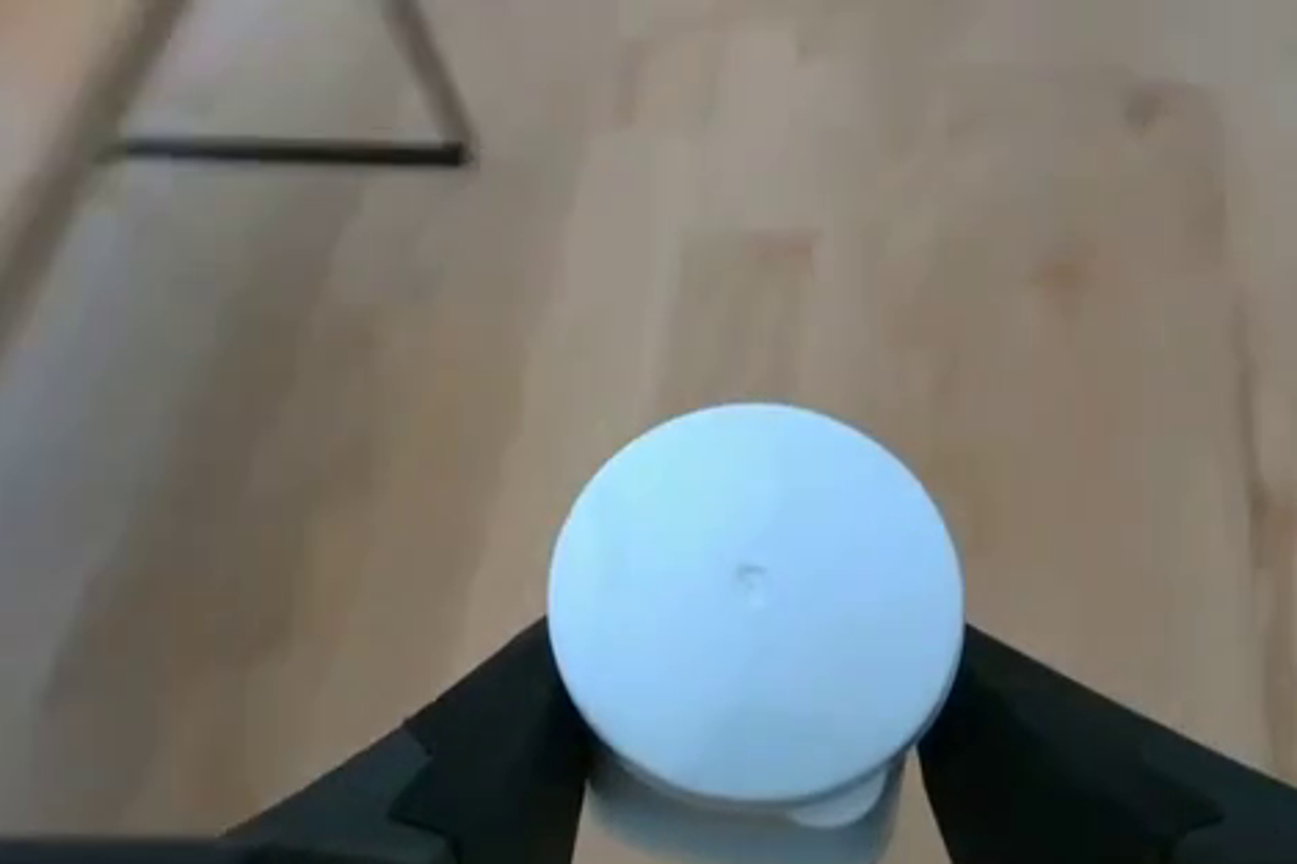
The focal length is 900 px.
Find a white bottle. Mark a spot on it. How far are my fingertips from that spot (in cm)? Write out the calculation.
Where the fingertips would meet: at (747, 656), depth ≈ 11.0 cm
White bottle: at (757, 578), depth ≈ 8.2 cm
Ahead = object depth - fingertip depth = 8.2 - 11.0 = -2.8 cm
Right of the fingertips ≈ -0.2 cm
Down from the fingertips ≈ -1.2 cm
Straight-line distance = sqrt(ahead^2 + right^2 + down^2) = sqrt((-2.8)^2 + (-0.2)^2 + (-1.2)^2) = 3.1 cm
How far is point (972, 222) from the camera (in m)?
0.321
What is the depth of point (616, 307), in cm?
32.9
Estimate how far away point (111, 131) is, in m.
0.200
